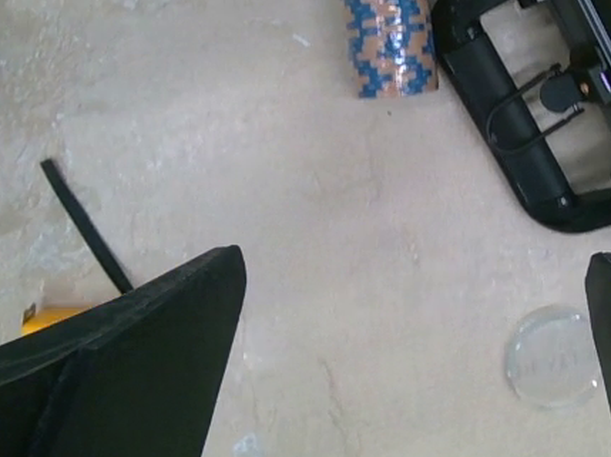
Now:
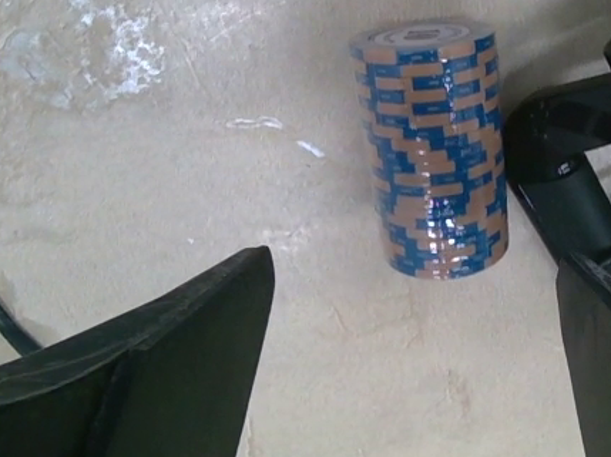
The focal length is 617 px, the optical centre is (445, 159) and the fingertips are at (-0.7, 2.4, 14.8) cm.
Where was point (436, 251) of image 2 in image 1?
[390, 75]
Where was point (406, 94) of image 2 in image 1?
out of view
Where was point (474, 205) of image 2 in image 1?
[414, 43]
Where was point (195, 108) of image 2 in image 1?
[223, 10]
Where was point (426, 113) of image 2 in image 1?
out of view
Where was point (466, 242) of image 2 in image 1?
[409, 68]
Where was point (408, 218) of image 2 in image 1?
[371, 52]
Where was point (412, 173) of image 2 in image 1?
[374, 17]
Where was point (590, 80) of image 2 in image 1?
out of view
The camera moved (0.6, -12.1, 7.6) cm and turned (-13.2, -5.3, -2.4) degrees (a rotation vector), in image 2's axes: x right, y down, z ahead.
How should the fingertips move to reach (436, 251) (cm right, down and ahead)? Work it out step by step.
Match in image 1: (390, 75)
Lens distortion: small
With the camera's turn undone = (390, 75) rotated by (13.2, 5.3, 2.4) degrees = (453, -78)
Disparity in y = -78 − 251 = -329 px
Pixels from centre = -78 − 159 = -237 px
Depth = (focal length × move down − pixels from centre × move ahead) ÷ disparity = (617 × (-12.1) − (-237) × 7.6) ÷ (-329) = (-7465.7 − (-1801.2)) ÷ (-329) = -5664.5 ÷ (-329) = 17.2 cm
Right of the camera = (x − centre x) × depth ÷ focal length = (436 − 445) × 17.2 ÷ 617 = -0.3 cm
Down from the camera = (y − centre y) × depth ÷ focal length = (251 − 159) × 17.2 ÷ 617 = 2.6 cm
Offset = (right, down, depth) − fingertips = (-0.3, 2.6, 17.2) − (-0.7, 2.4, 14.8) = (0.4, 0.2, 2.4) cm
Is that point where the fingertips would close? no
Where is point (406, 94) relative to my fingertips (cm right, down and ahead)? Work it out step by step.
Match in image 1: out of view, so can't triangulate
Depth ≈ 15.4 cm
Right of the camera = (x − centre x) × depth ÷ focal length = (406 − 445) × 15.4 ÷ 617 = -1.0 cm
Down from the camera = (y − centre y) × depth ÷ focal length = (94 − 159) × 15.4 ÷ 617 = -1.6 cm
Offset = (right, down, depth) − fingertips = (-1.0, -1.6, 15.4) − (-0.7, 2.4, 14.8) = (-0.3, -4.0, 0.6) cm
Is that point where the fingertips would close? no
